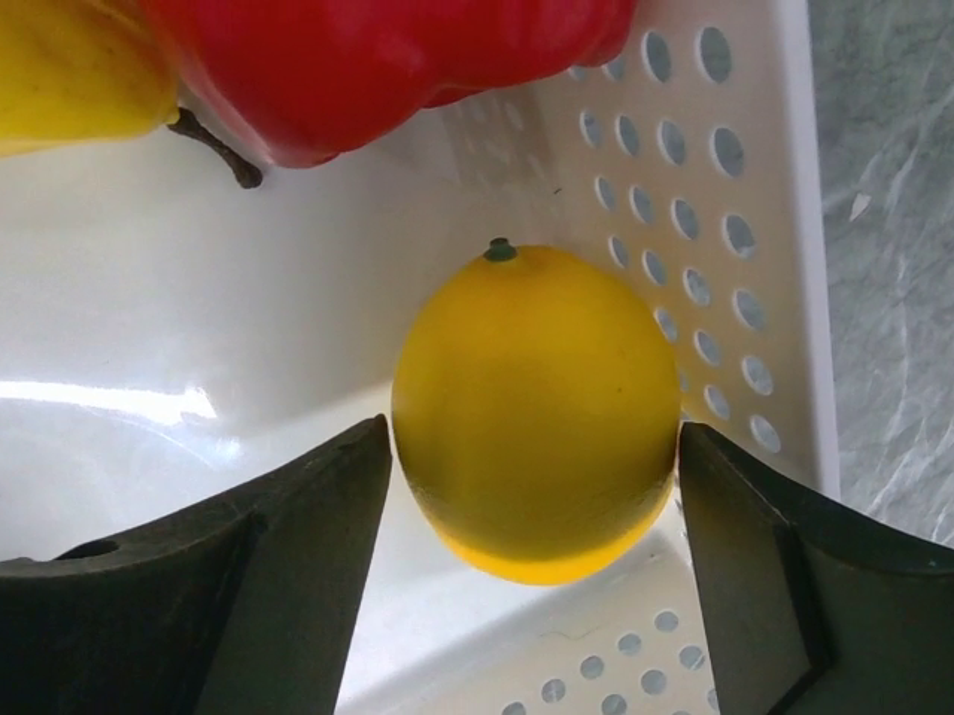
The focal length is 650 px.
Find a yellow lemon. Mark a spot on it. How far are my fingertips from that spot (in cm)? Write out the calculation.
Where the fingertips would meet: at (535, 436), depth ≈ 14.9 cm
Yellow lemon: at (535, 402), depth ≈ 12.1 cm
Ahead = object depth − fingertip depth = 12.1 − 14.9 = -2.8 cm
Right of the fingertips ≈ 0.1 cm
Down from the fingertips ≈ -1.0 cm
Total distance = √(ahead² + right² + down²) = √((-2.8)² + 0.1² + (-1.0)²) = 3.0 cm
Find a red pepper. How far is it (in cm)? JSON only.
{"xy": [395, 58], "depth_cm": 8.1}
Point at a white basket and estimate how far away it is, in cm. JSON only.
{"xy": [693, 164], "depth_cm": 11.5}
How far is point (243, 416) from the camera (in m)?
0.16
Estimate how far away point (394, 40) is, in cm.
8.0
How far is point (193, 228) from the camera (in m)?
0.14
